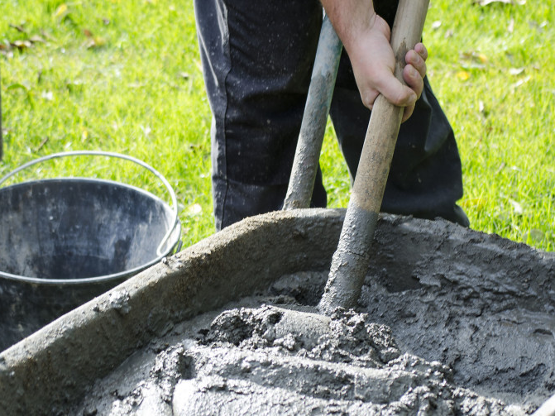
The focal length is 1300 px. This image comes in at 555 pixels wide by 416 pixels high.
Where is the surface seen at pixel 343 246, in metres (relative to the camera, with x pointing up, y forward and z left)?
(-0.10, 3.28, -0.17)

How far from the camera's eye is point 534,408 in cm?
275

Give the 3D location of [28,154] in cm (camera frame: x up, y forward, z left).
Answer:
(28, 668, 128)

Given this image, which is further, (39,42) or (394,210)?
(39,42)

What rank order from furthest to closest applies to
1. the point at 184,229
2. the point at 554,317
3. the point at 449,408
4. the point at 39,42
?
the point at 39,42 > the point at 184,229 > the point at 554,317 > the point at 449,408

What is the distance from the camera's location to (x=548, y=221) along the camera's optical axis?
5.67 metres

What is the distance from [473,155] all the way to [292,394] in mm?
4397

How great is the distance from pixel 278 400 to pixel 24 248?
2.40 meters

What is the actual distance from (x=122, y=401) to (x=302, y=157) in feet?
4.00

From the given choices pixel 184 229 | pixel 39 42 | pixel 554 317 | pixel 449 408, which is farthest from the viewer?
pixel 39 42

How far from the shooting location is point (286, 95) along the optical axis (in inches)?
177

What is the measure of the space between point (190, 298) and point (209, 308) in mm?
126

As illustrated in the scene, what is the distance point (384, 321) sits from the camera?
11.3 ft

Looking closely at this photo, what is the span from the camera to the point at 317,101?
3.65m

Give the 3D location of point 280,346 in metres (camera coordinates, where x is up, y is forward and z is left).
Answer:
(-0.30, 2.83, -0.01)

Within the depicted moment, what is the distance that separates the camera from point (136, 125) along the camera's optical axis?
720 cm

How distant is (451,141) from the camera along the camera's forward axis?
16.7 feet

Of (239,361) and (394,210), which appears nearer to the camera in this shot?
(239,361)

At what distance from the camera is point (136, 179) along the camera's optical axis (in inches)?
248

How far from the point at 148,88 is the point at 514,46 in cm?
256

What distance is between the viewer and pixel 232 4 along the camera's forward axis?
412 cm

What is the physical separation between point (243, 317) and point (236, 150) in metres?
1.72

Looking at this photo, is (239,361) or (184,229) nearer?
(239,361)
